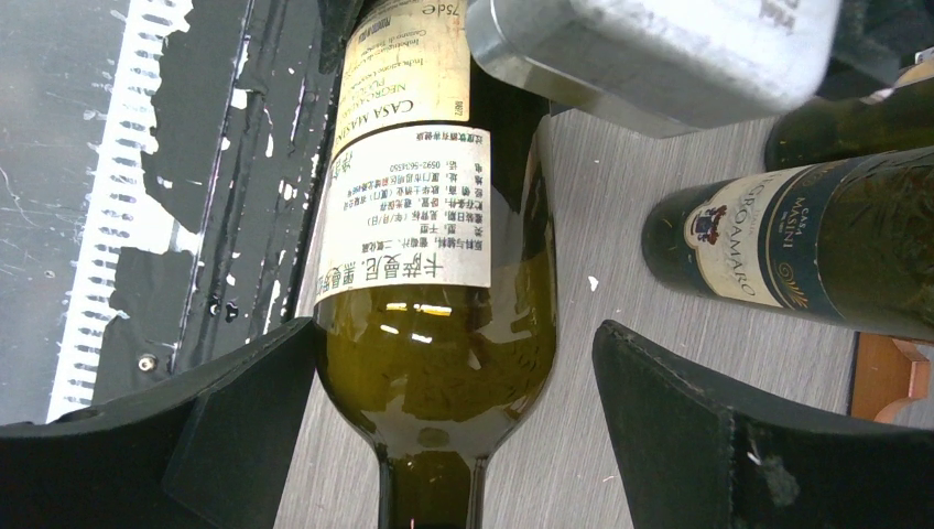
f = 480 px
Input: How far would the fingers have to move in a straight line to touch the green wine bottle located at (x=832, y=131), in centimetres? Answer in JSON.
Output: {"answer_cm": 27.8}
